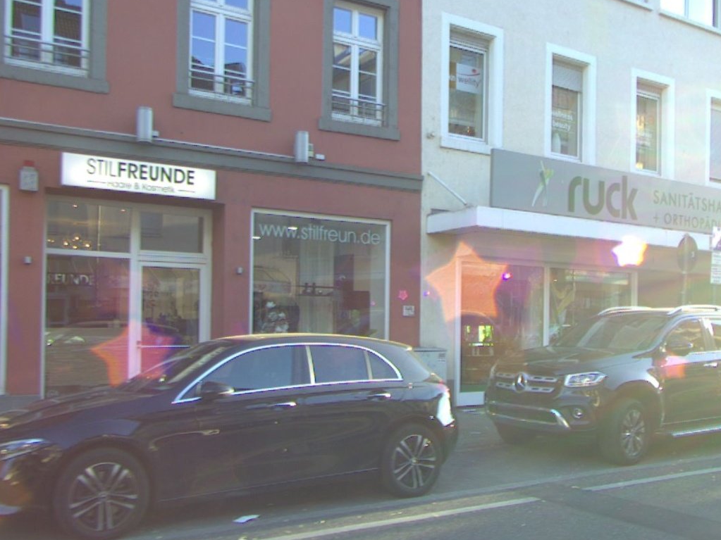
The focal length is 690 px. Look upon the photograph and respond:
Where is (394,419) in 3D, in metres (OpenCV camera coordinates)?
(0.30, 1.28, 6.15)

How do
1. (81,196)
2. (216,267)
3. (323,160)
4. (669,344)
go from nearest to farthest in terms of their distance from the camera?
(669,344)
(81,196)
(216,267)
(323,160)

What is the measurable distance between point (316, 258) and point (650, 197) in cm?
628

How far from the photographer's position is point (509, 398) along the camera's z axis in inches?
323

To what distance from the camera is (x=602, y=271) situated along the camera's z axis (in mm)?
14481

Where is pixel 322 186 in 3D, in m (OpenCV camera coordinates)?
(-0.59, -1.23, 10.74)

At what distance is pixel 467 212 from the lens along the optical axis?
10.7 metres

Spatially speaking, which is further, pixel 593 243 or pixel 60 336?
pixel 593 243

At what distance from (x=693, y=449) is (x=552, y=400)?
6.81ft

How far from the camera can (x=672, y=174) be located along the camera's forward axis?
50.2ft

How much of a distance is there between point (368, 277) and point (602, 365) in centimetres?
486

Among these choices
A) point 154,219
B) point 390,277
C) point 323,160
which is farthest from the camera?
point 154,219

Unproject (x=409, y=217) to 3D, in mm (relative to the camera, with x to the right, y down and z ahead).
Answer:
(812, -828, 11599)

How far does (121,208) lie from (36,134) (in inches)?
93.7

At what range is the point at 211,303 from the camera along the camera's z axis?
33.0 ft

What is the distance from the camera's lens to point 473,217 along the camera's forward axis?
10679 mm

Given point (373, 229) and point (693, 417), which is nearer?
point (693, 417)

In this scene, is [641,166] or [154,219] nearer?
[154,219]

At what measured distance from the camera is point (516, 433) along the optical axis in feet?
30.0

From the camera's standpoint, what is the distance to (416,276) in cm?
1165

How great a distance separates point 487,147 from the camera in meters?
11.0

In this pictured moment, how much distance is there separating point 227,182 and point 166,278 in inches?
554

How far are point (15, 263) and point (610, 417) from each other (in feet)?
23.9
